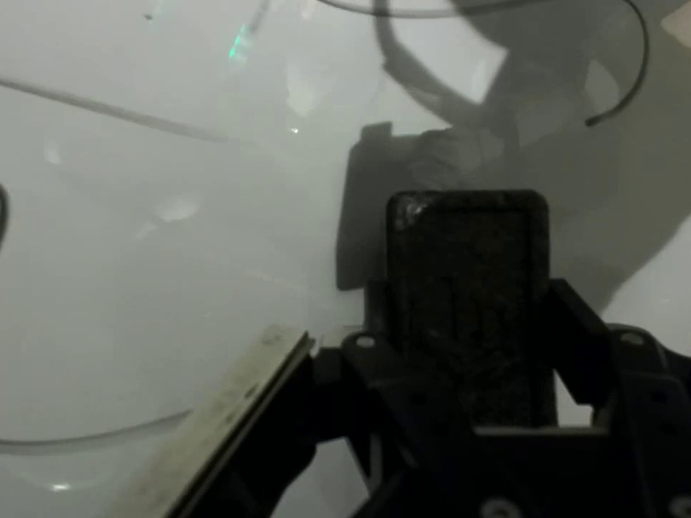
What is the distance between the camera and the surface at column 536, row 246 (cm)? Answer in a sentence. The depth of the surface at column 536, row 246 is 16.2 centimetres.
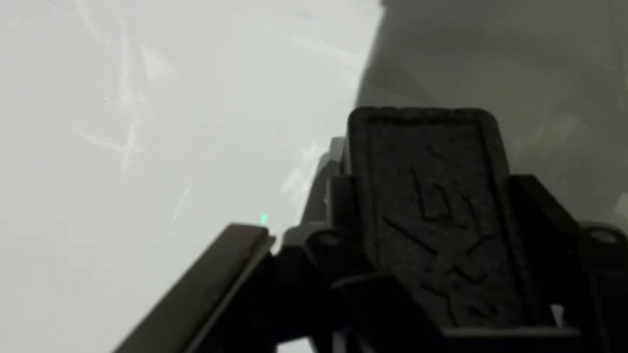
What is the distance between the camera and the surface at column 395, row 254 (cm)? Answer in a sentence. The depth of the surface at column 395, row 254 is 14.6 centimetres.
